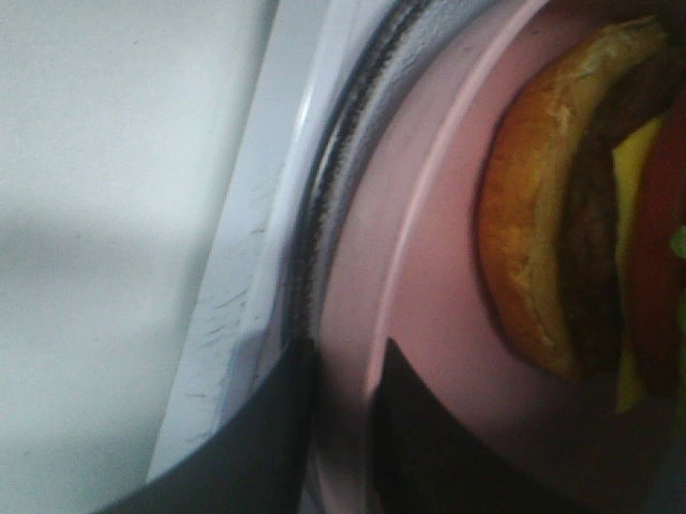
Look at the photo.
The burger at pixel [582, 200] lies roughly 8 centimetres from the fingertips.
